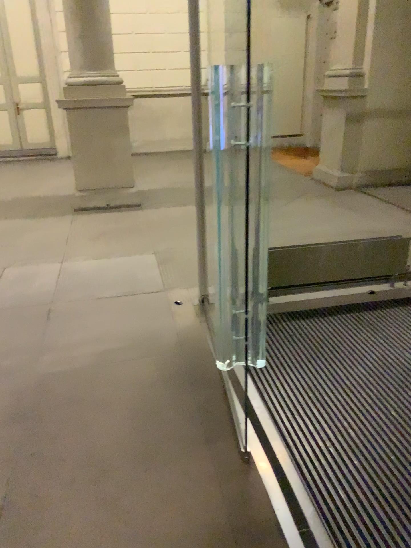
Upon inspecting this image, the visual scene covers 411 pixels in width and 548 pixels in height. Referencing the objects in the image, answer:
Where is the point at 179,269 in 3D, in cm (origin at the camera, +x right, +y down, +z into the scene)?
(-22, 1, 394)

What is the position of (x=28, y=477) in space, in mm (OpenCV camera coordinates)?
(-730, 865, 1874)

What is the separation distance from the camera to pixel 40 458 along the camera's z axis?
1967 mm

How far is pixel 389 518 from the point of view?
1.66 metres

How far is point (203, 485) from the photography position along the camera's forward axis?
71.3 inches

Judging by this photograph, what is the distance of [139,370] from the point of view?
8.41 feet

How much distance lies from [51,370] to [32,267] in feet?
5.70

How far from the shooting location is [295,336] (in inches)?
113

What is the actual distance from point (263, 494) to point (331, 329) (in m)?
1.40

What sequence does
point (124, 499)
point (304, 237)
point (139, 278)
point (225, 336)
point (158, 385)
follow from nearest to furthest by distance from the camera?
point (124, 499) → point (225, 336) → point (158, 385) → point (139, 278) → point (304, 237)

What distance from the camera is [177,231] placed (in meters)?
4.92

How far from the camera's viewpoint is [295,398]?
231cm

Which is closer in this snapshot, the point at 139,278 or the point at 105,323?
the point at 105,323

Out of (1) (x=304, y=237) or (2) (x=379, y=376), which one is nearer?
(2) (x=379, y=376)

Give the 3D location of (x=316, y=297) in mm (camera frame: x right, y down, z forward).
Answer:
(802, 211, 3242)

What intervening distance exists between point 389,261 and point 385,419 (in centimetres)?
156

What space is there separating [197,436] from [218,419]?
0.50ft

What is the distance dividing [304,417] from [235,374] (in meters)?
0.44

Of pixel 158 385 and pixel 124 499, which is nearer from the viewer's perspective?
pixel 124 499

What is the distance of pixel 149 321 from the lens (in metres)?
3.10

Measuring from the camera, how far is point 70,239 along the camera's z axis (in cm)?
474

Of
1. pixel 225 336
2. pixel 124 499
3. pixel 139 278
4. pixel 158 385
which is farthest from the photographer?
pixel 139 278

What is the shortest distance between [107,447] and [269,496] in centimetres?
74
